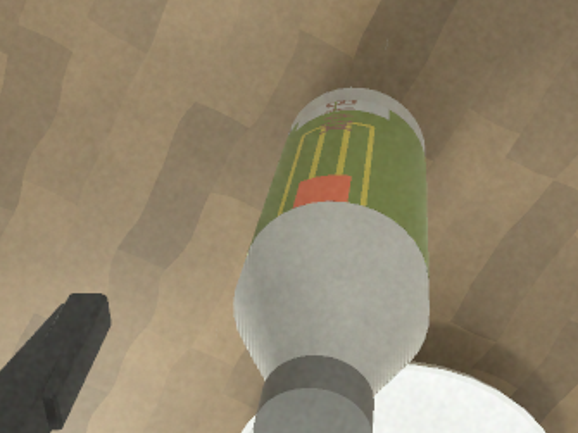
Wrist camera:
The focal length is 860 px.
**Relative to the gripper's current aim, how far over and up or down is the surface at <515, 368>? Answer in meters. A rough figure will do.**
0.07 m to the right, 0.18 m down

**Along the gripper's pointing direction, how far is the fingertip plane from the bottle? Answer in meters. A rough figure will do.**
about 0.07 m

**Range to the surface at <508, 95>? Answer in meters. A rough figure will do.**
about 0.35 m

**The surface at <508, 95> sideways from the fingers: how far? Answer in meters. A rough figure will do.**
0.05 m to the right

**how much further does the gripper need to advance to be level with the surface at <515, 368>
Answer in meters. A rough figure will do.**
about 0.20 m

